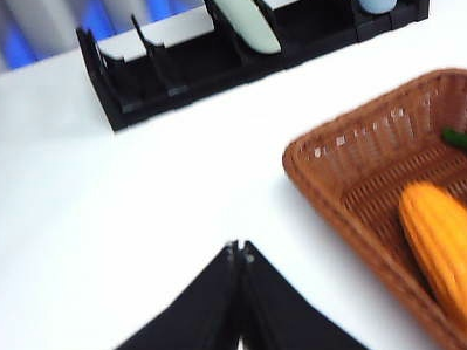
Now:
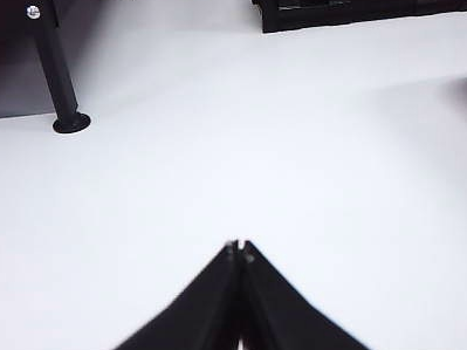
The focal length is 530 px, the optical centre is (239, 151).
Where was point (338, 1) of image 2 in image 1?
[176, 90]
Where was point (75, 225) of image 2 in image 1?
out of view
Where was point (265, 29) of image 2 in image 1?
[114, 127]
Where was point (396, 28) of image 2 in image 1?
[231, 104]
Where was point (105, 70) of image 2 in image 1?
out of view
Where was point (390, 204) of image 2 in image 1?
hidden
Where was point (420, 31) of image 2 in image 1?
[252, 104]
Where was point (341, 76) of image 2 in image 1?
[187, 185]
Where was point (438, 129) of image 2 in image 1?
[268, 244]
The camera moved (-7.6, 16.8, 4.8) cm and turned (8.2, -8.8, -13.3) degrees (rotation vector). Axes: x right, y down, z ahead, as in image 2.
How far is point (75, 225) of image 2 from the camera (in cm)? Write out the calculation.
Match in image 1: out of view, so can't triangulate
Depth ~ 31.6 cm
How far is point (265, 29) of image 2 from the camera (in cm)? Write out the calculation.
Match in image 1: (114, 127)
Lens distortion: small
With the camera's turn undone = (114, 127) rotated by (-8.2, 8.8, 13.3) degrees = (197, 184)
Shift in y = 184 - 29 = 155 px
Pixels from centre = 184 - 151 = 33 px
Depth = (focal length * move down - pixels from centre * move ahead) / shift = (530 * 16.8 - 33 * 4.8) / 155 = (8904 - 158.4) / 155 = 8745.6 / 155 = 56.4 cm
